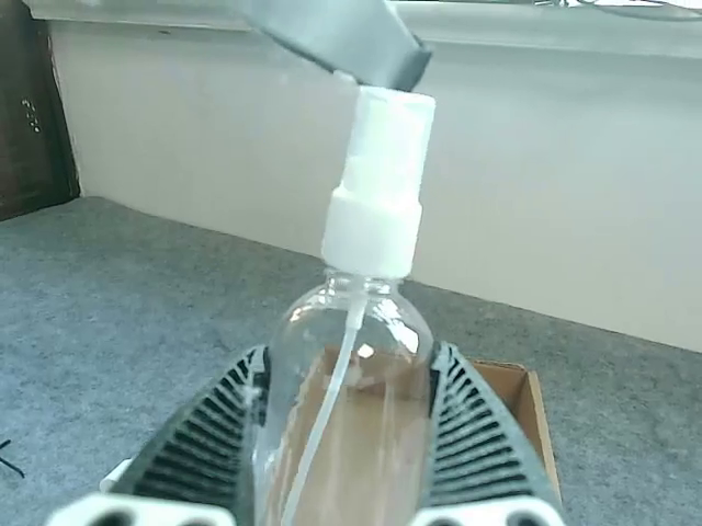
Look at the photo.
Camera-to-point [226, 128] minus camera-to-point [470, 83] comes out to 14.2 centimetres.
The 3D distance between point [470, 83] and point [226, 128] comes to 29.2 centimetres.
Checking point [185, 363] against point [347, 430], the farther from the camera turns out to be point [185, 363].
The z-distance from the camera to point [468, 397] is 9.9 centimetres.
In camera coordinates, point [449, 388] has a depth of 10.2 centimetres.
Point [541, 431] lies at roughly 29.1 centimetres from the camera.
